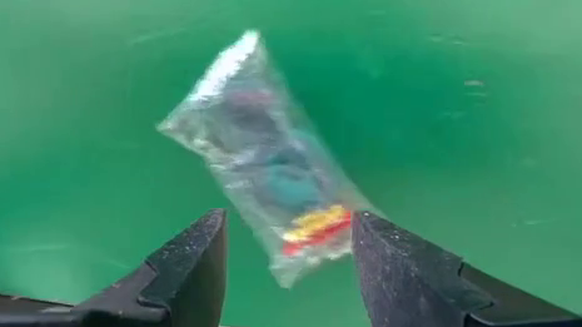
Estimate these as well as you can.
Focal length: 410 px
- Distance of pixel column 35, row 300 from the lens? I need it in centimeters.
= 17.1
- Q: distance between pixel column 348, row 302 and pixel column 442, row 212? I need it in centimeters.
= 4.9
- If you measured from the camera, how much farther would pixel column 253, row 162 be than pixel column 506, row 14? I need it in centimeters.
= 2.2
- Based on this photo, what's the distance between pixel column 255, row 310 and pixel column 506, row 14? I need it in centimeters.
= 13.1
